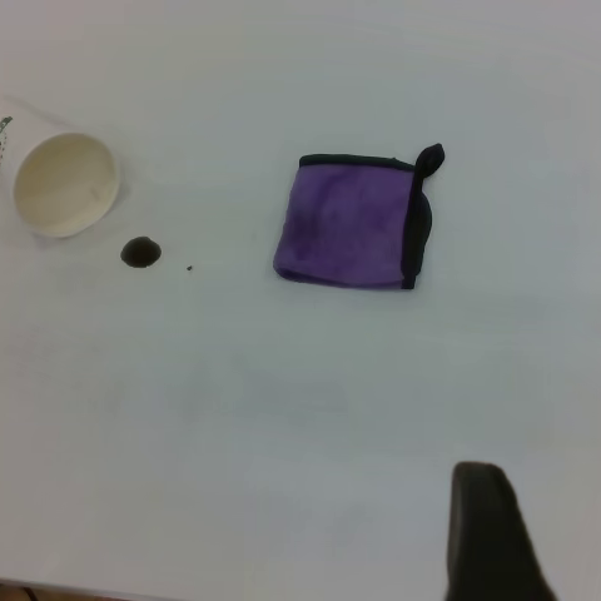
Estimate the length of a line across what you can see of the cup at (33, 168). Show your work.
Physical size ≈ 7.8 cm
Edge pixels: (1, 191), (84, 132)
Apparent size = sqrt((84 - 1)^2 + (191 - 132)^2) = 102 px
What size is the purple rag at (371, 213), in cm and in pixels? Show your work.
Physical size ≈ 11.4 cm
Edge pixels: (290, 197), (430, 225)
Apparent size = sqrt((430 - 290)^2 + (225 - 197)^2) = 143 px
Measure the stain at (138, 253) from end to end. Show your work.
Physical size ≈ 2.6 cm
Edge pixels: (128, 264), (151, 241)
Apparent size = sqrt((151 - 128)^2 + (264 - 241)^2) = 33 px
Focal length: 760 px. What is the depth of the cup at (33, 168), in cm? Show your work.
Depth = focal length * physical size / apparent size = 760 * 7.8 / 102 = 58.1 cm
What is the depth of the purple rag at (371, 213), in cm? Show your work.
Depth = focal length * physical size / apparent size = 760 * 11.4 / 143 = 60.6 cm
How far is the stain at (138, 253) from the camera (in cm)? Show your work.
Depth = focal length * physical size / apparent size = 760 * 2.6 / 33 = 59.9 cm
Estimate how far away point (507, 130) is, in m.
0.64
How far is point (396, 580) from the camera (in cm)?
45.7
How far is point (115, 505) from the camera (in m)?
0.49
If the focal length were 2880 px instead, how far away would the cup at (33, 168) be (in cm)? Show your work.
Depth = focal length * physical size / apparent size = 2880 * 7.8 / 102 = 220.2 cm
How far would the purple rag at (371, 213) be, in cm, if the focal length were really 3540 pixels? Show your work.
Depth = focal length * physical size / apparent size = 3540 * 11.4 / 143 = 282.2 cm
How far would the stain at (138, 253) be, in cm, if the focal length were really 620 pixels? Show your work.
Depth = focal length * physical size / apparent size = 620 * 2.6 / 33 = 48.8 cm
